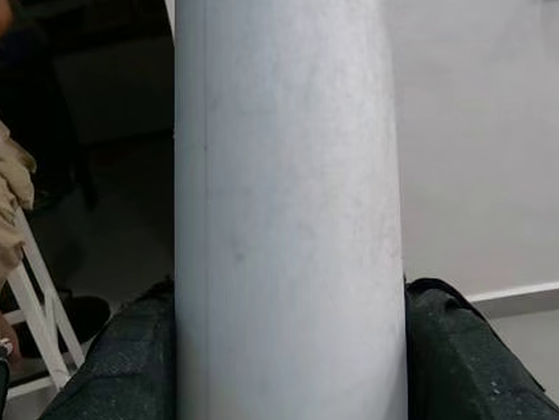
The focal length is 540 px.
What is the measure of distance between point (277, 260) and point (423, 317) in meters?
0.025

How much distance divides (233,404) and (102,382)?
19mm

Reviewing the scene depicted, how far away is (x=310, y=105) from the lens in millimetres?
75

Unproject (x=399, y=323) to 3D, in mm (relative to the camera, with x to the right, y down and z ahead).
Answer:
(18, 17, 81)

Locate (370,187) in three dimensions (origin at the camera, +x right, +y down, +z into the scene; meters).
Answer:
(0.013, -0.003, 0.078)

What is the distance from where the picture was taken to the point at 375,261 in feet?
0.254

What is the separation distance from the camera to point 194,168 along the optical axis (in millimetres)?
79

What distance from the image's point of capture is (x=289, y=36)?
2.96 inches

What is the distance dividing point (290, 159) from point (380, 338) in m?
0.028

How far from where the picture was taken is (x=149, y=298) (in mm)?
85

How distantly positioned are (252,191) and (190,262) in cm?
1.5

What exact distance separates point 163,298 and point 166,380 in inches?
0.55

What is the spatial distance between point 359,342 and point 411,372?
0.013m

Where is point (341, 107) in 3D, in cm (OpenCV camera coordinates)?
(0.8, -1.4, 7.6)

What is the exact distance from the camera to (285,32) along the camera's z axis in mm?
75

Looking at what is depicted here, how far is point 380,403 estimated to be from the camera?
0.249 feet

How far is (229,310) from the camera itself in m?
0.075

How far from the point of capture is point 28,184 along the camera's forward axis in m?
1.037
